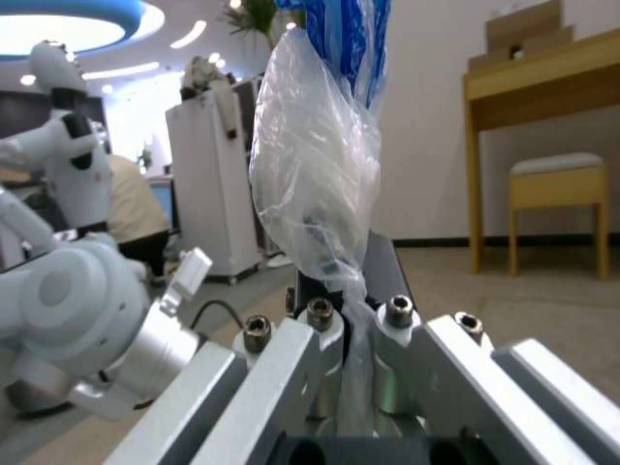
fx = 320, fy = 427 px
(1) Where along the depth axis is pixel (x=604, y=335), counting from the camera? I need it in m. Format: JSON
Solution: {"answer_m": 1.030}
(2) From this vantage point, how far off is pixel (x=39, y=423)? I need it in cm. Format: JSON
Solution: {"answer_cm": 118.7}
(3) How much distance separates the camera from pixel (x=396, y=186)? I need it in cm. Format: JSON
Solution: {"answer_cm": 228.6}
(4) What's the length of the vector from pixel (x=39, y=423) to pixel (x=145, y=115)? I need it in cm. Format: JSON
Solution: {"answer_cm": 493.7}
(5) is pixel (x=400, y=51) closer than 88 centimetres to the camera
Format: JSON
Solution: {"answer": false}
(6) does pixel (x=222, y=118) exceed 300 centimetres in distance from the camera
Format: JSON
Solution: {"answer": false}
